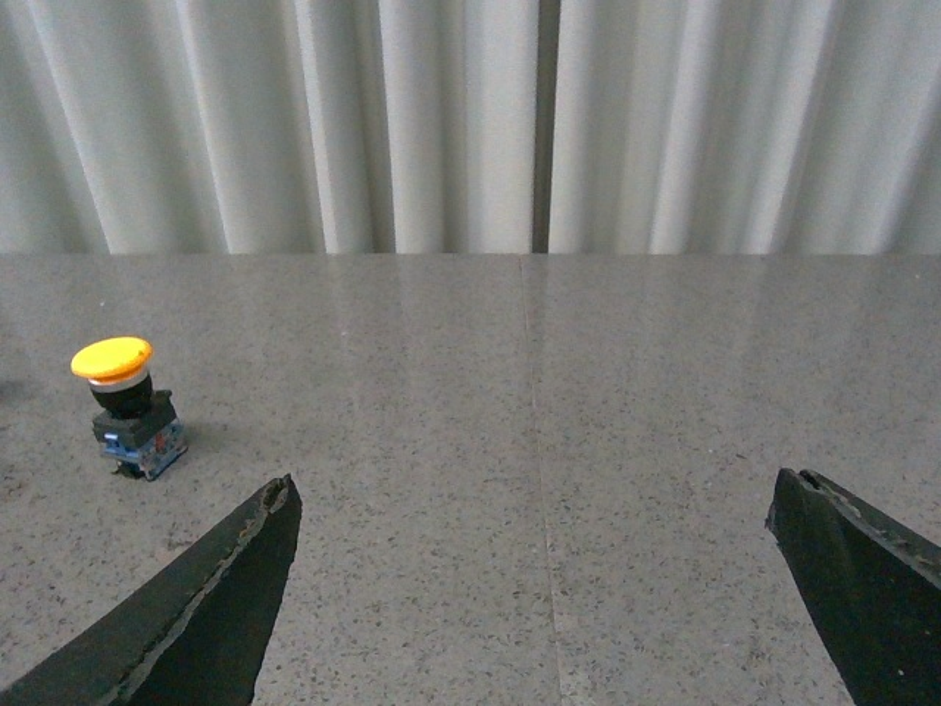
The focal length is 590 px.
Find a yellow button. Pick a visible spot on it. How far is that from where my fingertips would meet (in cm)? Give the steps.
Where the fingertips would meet: pixel (517, 491), depth ≈ 10.0 cm
Yellow button: pixel (112, 359), depth ≈ 31.1 cm
Ahead = object depth − fingertip depth = 31.1 − 10.0 = 21.1 cm
Right of the fingertips ≈ -20.0 cm
Down from the fingertips ≈ -2.3 cm
Total distance = √(ahead² + right² + down²) = √(21.1² + (-20.0)² + (-2.3)²) = 29.2 cm
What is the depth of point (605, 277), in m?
0.606
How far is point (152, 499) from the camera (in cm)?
32.8
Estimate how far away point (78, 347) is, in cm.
48.2
